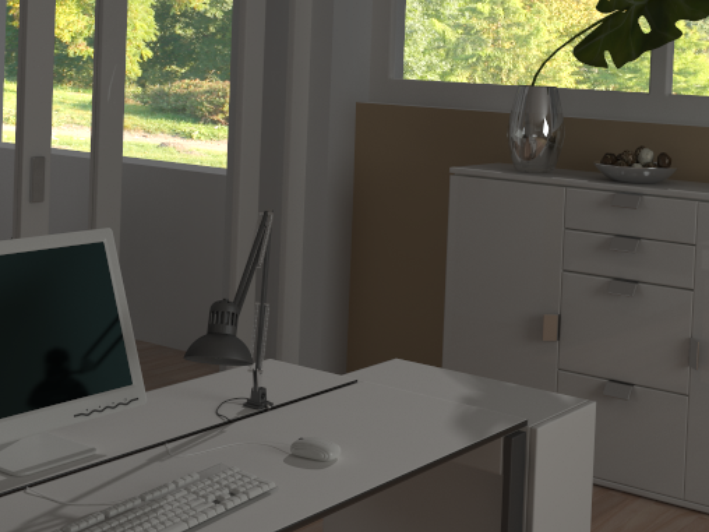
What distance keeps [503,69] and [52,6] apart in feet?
6.27

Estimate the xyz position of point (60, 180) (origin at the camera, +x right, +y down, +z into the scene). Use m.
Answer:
(-1.03, -0.30, 4.36)

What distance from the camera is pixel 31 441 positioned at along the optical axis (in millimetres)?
2639

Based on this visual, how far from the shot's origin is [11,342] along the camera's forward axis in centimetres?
248

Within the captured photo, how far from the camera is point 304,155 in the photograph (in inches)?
214

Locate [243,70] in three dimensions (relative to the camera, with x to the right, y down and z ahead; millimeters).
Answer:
(-454, -796, 4982)

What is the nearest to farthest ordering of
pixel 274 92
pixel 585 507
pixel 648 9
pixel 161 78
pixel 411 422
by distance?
pixel 411 422 → pixel 585 507 → pixel 648 9 → pixel 161 78 → pixel 274 92

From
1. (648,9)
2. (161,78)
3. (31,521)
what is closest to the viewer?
(31,521)

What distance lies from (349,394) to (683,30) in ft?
7.64

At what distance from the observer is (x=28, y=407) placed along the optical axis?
2.48 meters

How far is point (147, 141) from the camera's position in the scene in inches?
183

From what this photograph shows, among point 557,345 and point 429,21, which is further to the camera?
point 429,21

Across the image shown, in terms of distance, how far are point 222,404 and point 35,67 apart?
174 cm

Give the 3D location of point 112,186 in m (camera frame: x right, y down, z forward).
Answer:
(-0.89, -0.30, 4.55)

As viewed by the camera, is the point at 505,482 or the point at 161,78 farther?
the point at 161,78

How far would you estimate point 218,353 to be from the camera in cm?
246

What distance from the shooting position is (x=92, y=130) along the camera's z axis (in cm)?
444

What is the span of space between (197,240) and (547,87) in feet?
4.95

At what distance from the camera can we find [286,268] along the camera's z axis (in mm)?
5449

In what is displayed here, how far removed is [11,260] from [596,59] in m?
2.65

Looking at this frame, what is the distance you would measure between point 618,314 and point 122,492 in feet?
8.00

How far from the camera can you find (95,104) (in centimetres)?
442

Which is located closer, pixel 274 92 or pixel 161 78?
pixel 161 78
